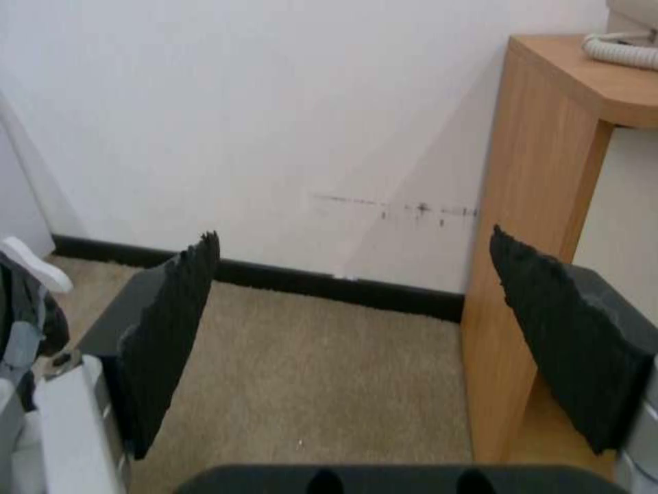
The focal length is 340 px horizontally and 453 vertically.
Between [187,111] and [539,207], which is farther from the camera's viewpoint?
[187,111]

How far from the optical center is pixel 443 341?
2.384 feet

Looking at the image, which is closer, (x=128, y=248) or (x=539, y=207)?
(x=539, y=207)

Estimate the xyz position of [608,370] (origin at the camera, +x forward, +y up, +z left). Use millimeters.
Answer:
(77, -21, -64)

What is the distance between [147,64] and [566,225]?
0.735m

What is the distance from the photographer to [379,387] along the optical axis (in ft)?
2.117

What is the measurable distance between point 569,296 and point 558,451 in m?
0.535

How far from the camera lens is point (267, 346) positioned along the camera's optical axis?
70.8 cm

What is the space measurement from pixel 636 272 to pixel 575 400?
307 millimetres

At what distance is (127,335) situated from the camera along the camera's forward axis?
0.074 meters

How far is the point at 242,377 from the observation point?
0.657 m

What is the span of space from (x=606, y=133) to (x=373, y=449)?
1.515 feet

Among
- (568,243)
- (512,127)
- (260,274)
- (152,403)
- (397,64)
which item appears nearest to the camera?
(152,403)

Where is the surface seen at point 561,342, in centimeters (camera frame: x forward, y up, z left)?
(9.1, -2.0, -6.3)

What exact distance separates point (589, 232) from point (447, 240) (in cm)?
39.1

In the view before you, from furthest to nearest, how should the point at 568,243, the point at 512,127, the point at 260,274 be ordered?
the point at 260,274
the point at 512,127
the point at 568,243

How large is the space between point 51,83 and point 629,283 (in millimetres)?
1028

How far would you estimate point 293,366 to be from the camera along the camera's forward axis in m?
0.675

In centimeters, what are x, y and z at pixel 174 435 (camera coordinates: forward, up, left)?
(57.7, -24.4, 26.9)

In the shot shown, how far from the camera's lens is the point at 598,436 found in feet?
0.263

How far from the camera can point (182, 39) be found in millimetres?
636

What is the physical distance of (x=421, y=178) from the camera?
0.651 m

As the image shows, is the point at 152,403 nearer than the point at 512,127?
Yes
